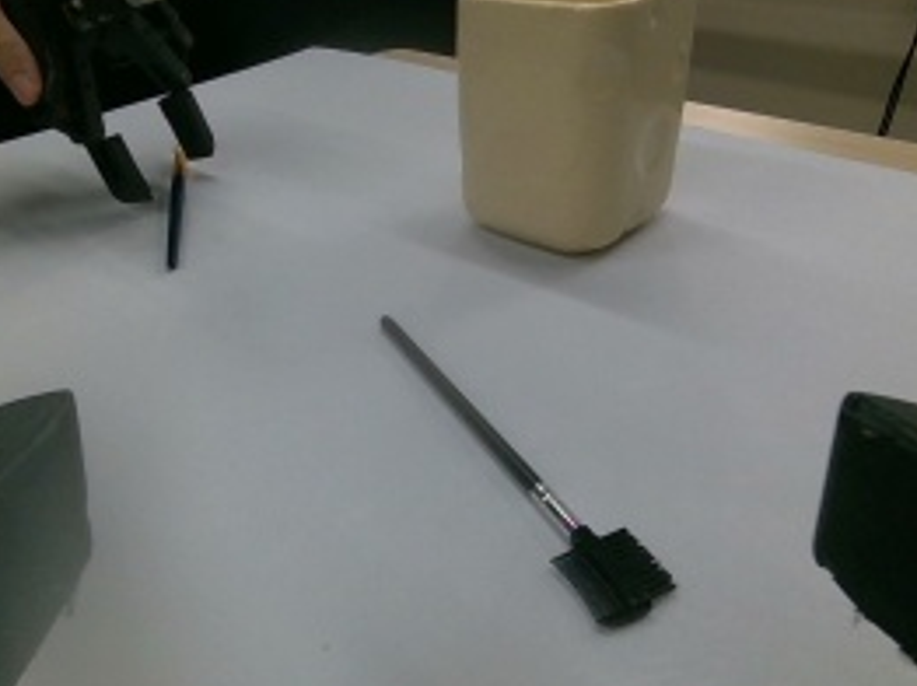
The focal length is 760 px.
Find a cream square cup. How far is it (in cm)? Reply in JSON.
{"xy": [575, 26], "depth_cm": 28.8}
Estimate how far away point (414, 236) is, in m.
0.38
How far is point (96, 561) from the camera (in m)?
0.23
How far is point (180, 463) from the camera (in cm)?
26.1
